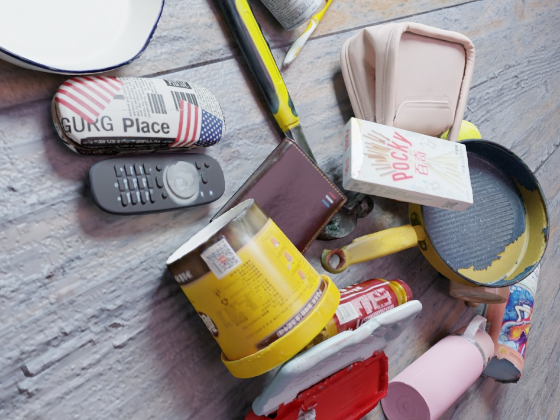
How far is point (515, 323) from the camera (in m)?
0.81
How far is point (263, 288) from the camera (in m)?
0.41
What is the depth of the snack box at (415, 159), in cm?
64.2
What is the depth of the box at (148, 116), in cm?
47.5
